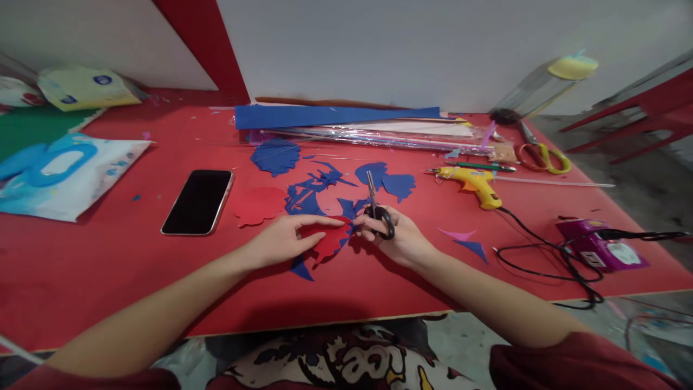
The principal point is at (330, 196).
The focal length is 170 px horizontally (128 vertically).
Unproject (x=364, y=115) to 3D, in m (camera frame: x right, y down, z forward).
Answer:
(0.076, -0.244, 0.383)

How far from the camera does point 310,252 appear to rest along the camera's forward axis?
0.849 ft

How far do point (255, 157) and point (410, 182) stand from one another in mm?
315

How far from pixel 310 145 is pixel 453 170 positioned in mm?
295

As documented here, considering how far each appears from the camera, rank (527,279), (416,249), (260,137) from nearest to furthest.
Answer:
(416,249) < (527,279) < (260,137)

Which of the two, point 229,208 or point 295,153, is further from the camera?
point 295,153

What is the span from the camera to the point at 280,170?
0.33 metres

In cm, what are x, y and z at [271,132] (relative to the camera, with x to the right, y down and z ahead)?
(-12.7, -18.5, 36.5)

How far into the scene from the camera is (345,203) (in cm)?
30.1

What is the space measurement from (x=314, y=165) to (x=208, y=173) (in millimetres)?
195

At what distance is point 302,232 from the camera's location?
0.749 feet

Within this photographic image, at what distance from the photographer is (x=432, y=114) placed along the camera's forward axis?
43.3cm

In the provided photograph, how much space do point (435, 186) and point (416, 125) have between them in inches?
7.56

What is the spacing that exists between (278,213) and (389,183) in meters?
0.22

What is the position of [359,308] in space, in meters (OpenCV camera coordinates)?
(0.039, 0.198, 0.228)

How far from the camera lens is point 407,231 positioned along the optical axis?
0.663ft

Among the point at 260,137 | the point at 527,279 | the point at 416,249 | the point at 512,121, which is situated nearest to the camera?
the point at 416,249

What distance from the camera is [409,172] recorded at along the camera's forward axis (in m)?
0.35

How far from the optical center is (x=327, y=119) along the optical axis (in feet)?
1.18

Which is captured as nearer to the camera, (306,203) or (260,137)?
(306,203)

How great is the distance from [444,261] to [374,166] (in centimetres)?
23.5

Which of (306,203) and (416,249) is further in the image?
(306,203)

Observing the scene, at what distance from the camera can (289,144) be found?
35.8cm
